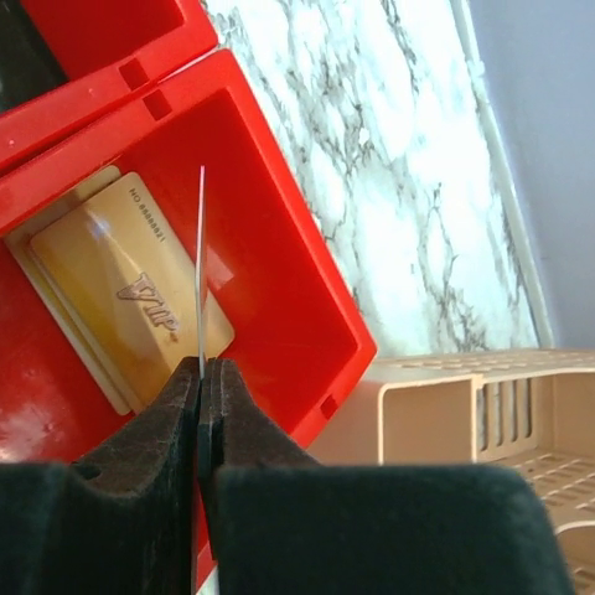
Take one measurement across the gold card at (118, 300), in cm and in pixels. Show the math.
Actual span ≈ 5.4 cm
Opposite edges: (78, 326), (188, 257)
Apparent span = √((188 − 78)² + (326 − 257)²) = 130 px
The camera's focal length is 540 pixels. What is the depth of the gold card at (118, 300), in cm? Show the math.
Depth = focal length × actual span / apparent span = 540 × 5.4 / 130 = 22.4 cm
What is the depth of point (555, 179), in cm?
43.3
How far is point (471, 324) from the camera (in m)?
0.393
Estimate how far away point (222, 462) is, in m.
0.078
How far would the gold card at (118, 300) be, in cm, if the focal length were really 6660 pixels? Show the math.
Depth = focal length × actual span / apparent span = 6660 × 5.4 / 130 = 276.6 cm
